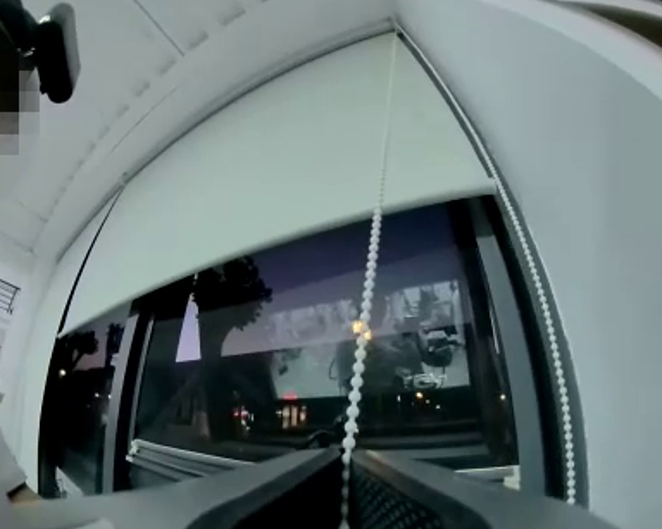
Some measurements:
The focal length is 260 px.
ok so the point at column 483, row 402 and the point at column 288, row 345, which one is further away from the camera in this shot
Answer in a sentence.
Of the point at column 483, row 402 and the point at column 288, row 345, the more remote from the camera is the point at column 288, row 345.
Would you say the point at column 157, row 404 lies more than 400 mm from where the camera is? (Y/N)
Y
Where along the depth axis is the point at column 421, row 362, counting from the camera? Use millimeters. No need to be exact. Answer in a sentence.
The point at column 421, row 362 lies at roughly 326 mm from the camera.
